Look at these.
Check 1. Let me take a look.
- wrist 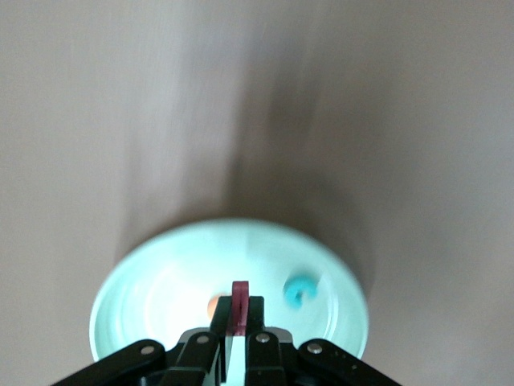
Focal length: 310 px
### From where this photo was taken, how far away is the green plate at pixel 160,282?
That's 8.7 inches.

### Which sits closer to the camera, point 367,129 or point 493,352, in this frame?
point 367,129

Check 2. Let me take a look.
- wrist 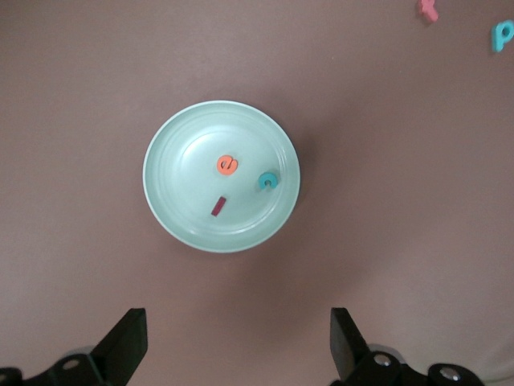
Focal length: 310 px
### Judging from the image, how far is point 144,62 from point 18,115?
The distance is about 6.5 inches.

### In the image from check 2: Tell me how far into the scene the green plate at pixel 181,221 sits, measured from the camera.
Close to 16.4 inches.

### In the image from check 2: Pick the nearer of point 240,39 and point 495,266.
Point 240,39, it seems.

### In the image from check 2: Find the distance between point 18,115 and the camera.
The camera is 14.8 inches from point 18,115.

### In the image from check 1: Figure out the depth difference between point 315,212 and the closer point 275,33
1.5 inches.

